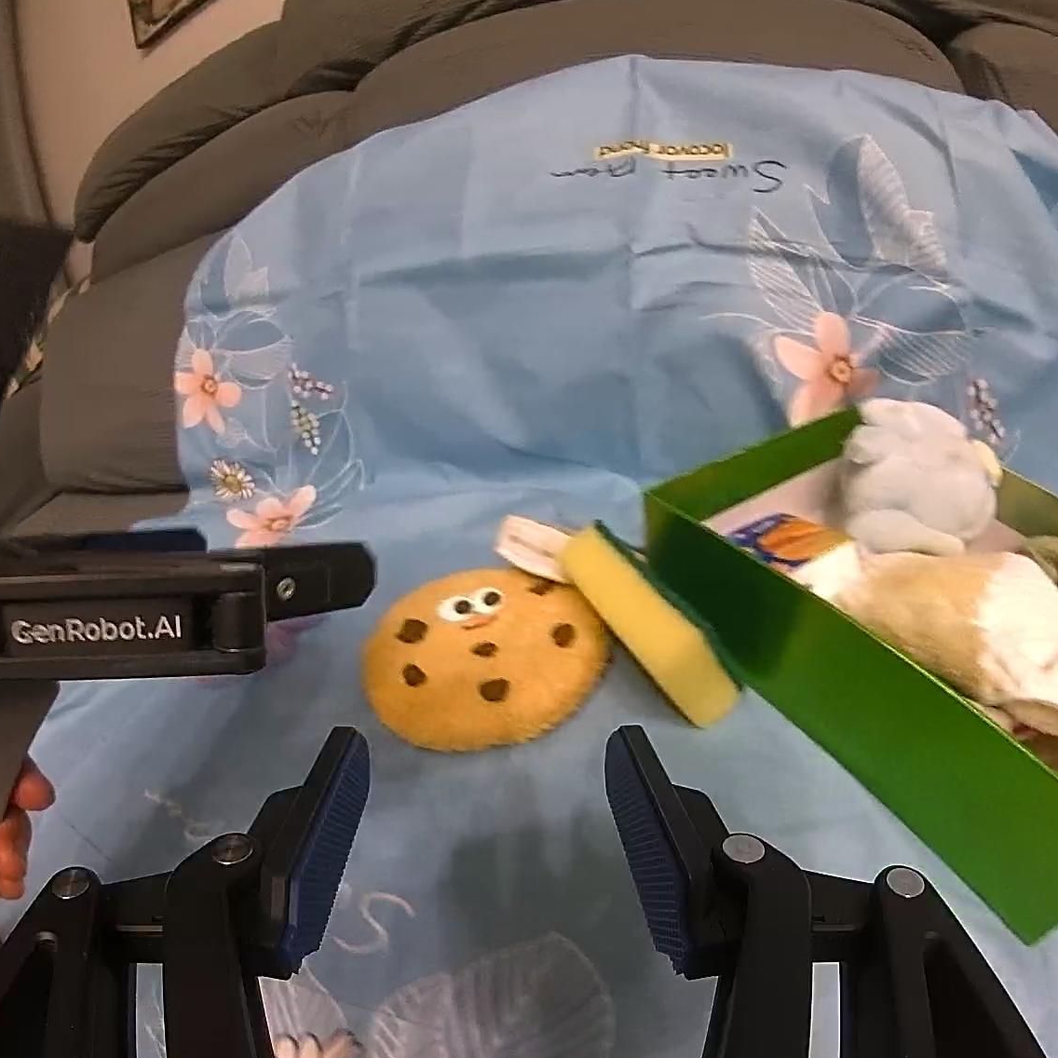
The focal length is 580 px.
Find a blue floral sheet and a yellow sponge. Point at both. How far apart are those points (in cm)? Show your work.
Blue floral sheet: pixel (543, 300), depth: about 38.5 cm
Yellow sponge: pixel (642, 611), depth: about 22.1 cm
Difference across the image: about 22.3 cm
Depth difference = 38.5 - 22.1 = 16.4 cm
Total distance = sqrt(difference across the image^2 + depth difference^2) = sqrt(22.3^2 + 16.4^2) = 27.7 cm
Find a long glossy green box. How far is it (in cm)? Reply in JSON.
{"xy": [921, 716], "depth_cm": 15.1}
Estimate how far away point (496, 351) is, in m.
0.421
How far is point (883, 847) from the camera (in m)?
0.167
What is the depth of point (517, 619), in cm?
29.4
